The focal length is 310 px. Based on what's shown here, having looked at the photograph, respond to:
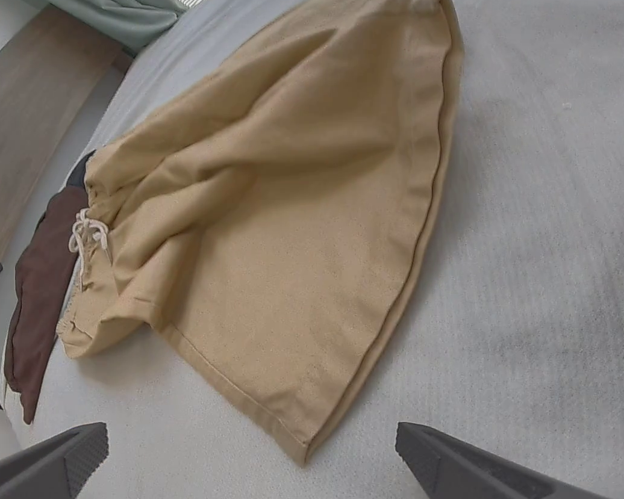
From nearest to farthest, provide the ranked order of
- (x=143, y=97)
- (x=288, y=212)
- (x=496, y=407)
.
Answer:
1. (x=496, y=407)
2. (x=288, y=212)
3. (x=143, y=97)

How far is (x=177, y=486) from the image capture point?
142mm

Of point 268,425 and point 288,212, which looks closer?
point 268,425

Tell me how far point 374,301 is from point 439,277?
0.029 m

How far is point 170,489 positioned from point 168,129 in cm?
27.3

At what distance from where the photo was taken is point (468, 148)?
0.462 feet

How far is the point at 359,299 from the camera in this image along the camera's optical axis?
13.9 centimetres

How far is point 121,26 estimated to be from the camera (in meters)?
0.923

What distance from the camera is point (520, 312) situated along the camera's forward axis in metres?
0.102

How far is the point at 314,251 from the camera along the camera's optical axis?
167 millimetres

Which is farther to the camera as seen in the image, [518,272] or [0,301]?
[0,301]

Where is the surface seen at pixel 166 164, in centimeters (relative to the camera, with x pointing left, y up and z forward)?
(12.3, 7.6, 24.6)

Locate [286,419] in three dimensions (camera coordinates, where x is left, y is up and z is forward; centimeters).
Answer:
(0.9, -7.6, 12.9)

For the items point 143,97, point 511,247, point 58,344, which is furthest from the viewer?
point 143,97

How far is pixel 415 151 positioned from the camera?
0.471 feet

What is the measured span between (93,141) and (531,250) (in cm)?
102.5

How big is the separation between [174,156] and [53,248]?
365 mm

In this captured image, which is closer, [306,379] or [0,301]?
[306,379]

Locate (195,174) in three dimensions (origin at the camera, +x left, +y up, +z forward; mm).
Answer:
(84, 57, 216)

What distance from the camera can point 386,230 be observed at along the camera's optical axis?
0.481 ft

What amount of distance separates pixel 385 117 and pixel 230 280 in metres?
0.131

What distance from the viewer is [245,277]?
186 mm

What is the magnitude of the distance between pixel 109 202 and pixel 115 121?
505 mm
